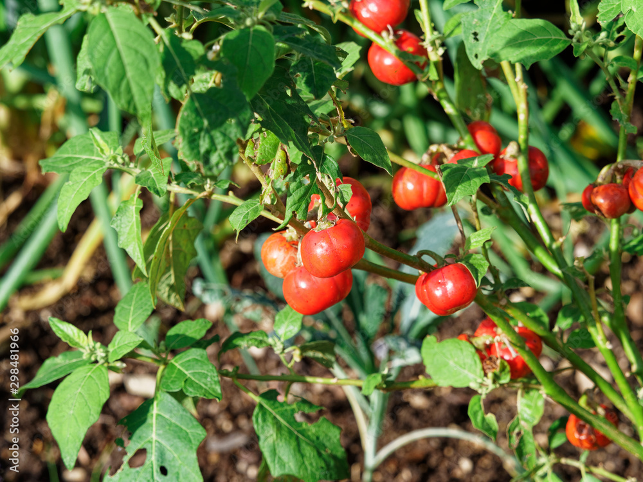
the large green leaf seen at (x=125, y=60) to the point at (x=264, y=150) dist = 13.6 cm.
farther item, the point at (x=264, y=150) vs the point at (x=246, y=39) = The point at (x=264, y=150).
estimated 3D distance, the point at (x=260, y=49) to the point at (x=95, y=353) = 32.4 cm.
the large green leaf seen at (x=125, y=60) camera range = 51.6 cm.
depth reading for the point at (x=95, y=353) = 72.8 cm.
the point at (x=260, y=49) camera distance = 53.7 cm.
